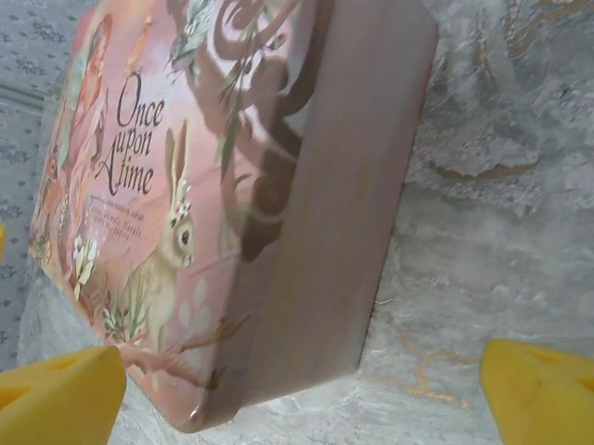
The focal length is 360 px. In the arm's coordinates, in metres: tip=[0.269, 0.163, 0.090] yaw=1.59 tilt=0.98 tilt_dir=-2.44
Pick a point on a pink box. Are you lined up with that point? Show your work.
Pink box: at (229, 148)
Going straight down, the gripper lands at: (428, 341)
Gap right in the picture ≈ -0.017 m
Gap up in the picture ≈ 0.059 m
Picture right, in the arm's axes = (cos(yaw), sin(yaw)) = (cos(1.59), sin(1.59)) = (-0.019, 1.000)
Picture up, in the arm's axes = (-sin(yaw), cos(yaw)) = (-1.000, -0.019)
Move = gap right × picture right + gap up × picture up = -0.017 × (-0.019, 1.000) + 0.059 × (-1.000, -0.019) = (-0.059, -0.018) m
Goal = tip + move = (0.269, 0.163) + (-0.059, -0.018) = (0.210, 0.145) m
Length of the move = √((-0.059)² + (-0.018)²) = 0.062 m
Lined up (within 0.02 m)? 0.062 ≥ 0.02, so no
